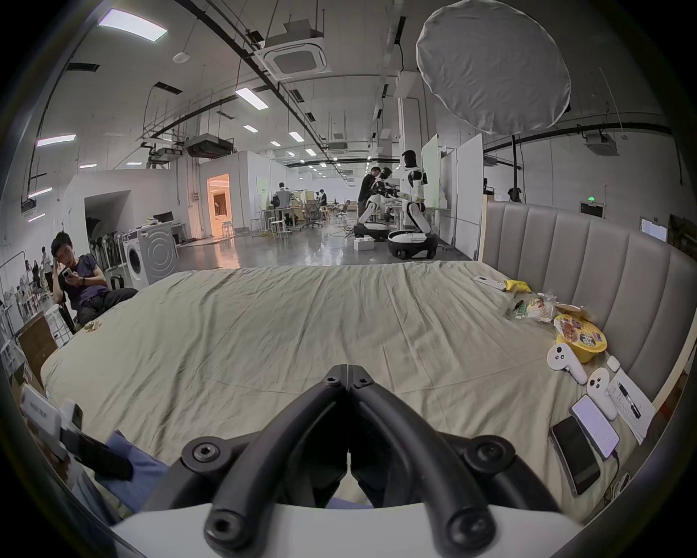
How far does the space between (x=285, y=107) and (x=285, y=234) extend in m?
4.167

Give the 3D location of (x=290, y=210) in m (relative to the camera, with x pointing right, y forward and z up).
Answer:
(-1.762, 5.854, 2.080)

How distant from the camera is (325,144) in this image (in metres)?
6.523

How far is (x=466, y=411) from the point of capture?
0.263 meters

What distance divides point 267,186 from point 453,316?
7.683 metres

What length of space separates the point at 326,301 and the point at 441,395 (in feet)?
1.486

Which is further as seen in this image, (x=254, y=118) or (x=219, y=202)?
(x=219, y=202)

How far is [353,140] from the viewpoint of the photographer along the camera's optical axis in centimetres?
646.3

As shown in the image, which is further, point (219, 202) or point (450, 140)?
point (219, 202)

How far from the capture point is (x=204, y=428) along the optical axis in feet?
0.742

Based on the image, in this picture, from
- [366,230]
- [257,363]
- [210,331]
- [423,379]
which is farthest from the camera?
[366,230]

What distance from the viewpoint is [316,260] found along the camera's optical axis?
3142 millimetres

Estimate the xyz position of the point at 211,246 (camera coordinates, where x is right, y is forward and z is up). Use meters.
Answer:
(-3.830, 4.883, 0.917)

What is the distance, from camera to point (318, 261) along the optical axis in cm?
309.2

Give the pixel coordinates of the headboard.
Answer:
(589, 263)

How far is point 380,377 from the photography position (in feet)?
1.193

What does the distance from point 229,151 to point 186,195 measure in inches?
83.78

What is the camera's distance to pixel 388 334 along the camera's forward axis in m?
0.489
